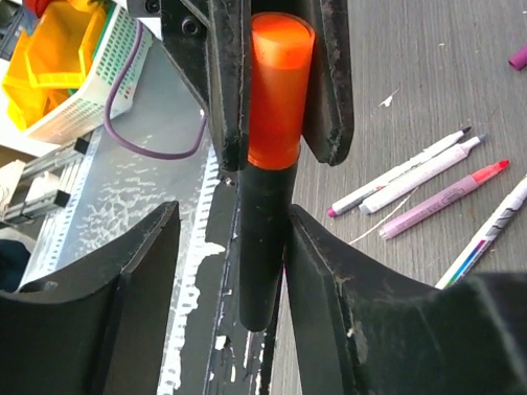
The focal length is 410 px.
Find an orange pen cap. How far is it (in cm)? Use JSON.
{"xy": [284, 39], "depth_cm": 8.8}
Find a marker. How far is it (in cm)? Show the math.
Pixel: (449, 195)
Opposite edges: (380, 235), (508, 161)
Apparent span = sqrt((508 - 380)^2 + (235 - 161)^2) = 148 px
Actual span: about 10.5 cm
Depth = focal length * actual span / apparent span = 410 * 10.5 / 148 = 29.1 cm
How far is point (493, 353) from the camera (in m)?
0.034
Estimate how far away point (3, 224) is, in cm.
92.8
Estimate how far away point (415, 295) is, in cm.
7.6
